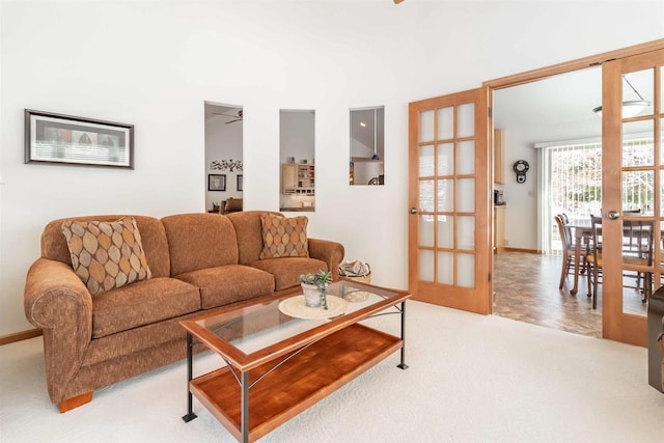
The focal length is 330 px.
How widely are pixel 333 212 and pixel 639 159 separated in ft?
9.01

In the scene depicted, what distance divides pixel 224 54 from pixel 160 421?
3.37 metres

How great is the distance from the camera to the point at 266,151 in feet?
12.4

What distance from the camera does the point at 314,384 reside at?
5.07 ft

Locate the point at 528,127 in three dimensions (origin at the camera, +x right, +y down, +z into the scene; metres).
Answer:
(3.89, -1.87, 6.46)

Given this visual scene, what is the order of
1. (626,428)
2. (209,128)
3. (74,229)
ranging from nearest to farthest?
(626,428), (74,229), (209,128)

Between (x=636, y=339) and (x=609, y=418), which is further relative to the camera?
(x=636, y=339)

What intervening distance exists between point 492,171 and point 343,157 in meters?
1.62

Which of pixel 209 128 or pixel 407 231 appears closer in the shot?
pixel 407 231

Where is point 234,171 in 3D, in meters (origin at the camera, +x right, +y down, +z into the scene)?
(-2.23, -1.14, 7.50)

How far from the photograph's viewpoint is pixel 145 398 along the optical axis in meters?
1.73

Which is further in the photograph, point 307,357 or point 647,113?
point 647,113

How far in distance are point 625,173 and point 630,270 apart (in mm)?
708

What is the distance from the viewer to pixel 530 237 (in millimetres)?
6578

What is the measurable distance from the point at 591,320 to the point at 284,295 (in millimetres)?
2747

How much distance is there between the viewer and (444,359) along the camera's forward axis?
7.06 feet

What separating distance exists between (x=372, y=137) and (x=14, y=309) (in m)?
5.70

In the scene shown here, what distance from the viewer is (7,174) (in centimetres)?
245

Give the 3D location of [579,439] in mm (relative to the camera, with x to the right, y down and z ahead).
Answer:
(1083, 954, 1431)

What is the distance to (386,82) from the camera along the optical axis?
3.70 metres

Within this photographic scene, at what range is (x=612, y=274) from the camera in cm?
245

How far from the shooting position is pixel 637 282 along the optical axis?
2.39m

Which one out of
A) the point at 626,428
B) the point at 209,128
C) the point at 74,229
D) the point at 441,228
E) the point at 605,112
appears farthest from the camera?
the point at 209,128
